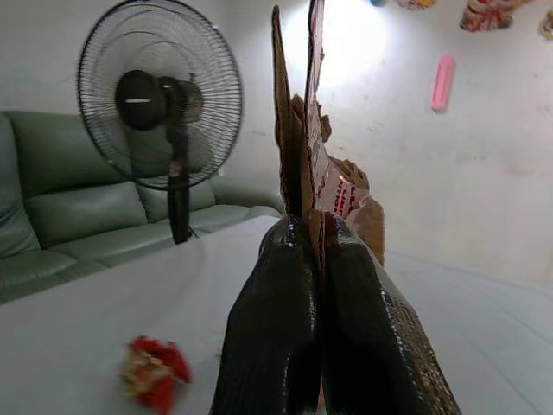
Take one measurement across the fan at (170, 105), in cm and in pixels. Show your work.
Physical size ~ 40.3 cm
Edge pixels: (98, 20), (220, 164)
Size in pixels = sqrt((220 - 98)**2 + (164 - 20)**2) = 189 px
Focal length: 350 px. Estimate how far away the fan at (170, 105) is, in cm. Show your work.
Depth = focal length * physical size / size in pixels = 350 * 40.3 / 189 = 74.6 cm
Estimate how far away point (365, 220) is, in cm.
18.0
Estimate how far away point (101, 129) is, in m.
0.84
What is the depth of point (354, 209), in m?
0.17
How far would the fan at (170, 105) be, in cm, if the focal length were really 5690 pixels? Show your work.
Depth = focal length * physical size / size in pixels = 5690 * 40.3 / 189 = 1213.3 cm
